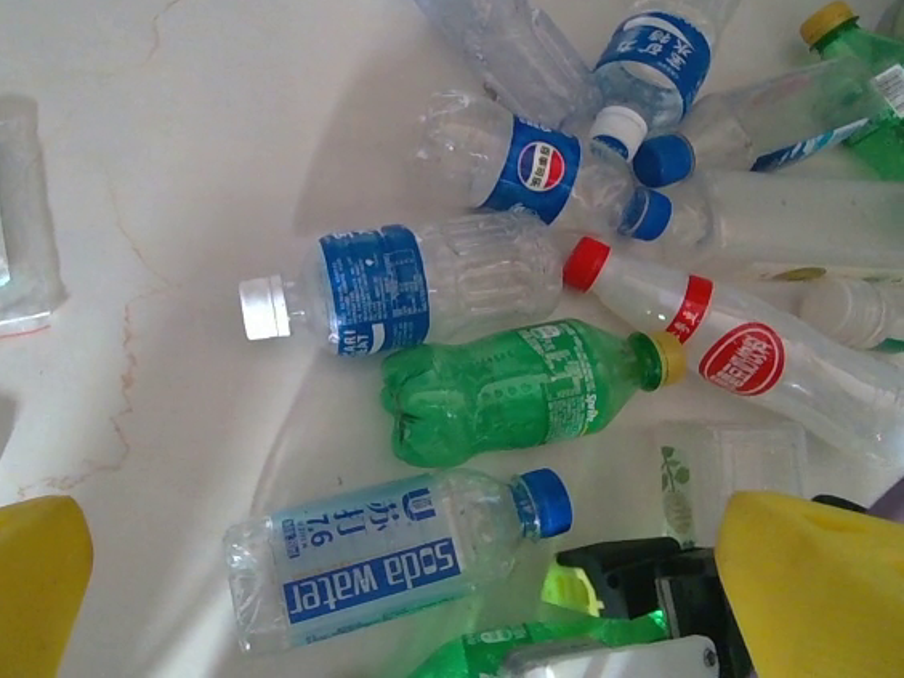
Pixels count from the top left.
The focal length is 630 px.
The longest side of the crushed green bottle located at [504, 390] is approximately 143mm.
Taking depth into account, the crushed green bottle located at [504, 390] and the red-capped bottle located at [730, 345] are 133mm apart.
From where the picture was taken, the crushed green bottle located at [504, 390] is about 298mm away.
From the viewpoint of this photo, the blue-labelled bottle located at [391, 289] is 298mm away.
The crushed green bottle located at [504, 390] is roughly 56mm across.
